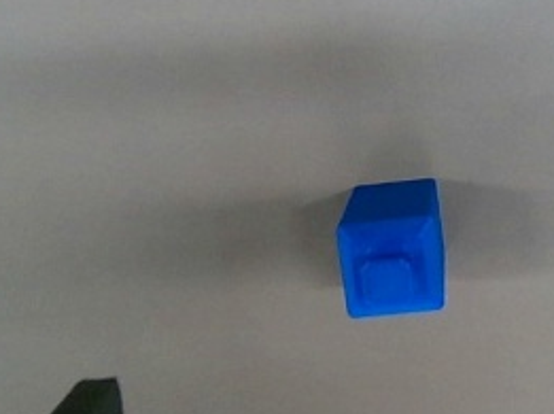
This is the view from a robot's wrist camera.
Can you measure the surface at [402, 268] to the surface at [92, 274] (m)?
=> It comes to 0.194 m.
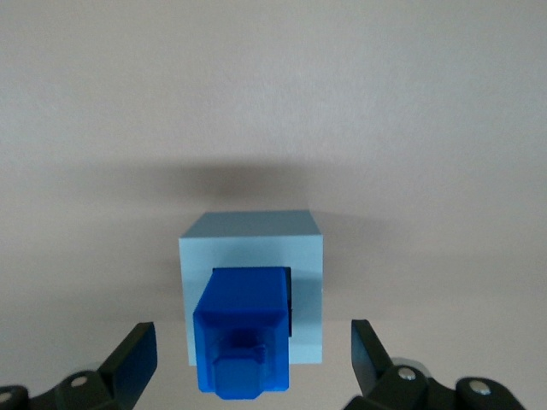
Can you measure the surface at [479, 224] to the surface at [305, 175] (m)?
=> It comes to 0.161 m.
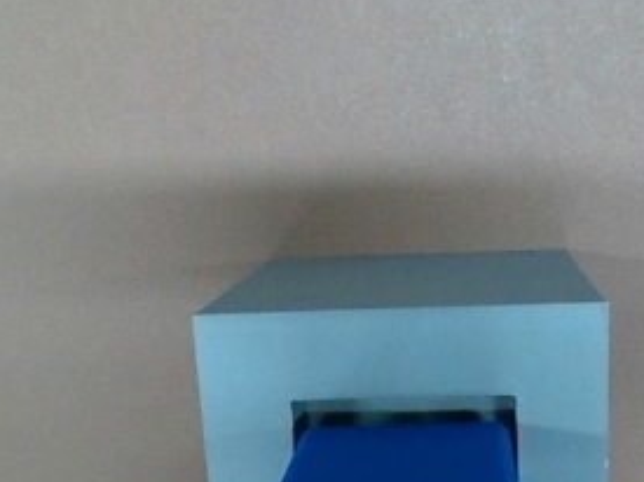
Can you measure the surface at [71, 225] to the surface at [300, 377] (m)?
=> It comes to 0.116 m.
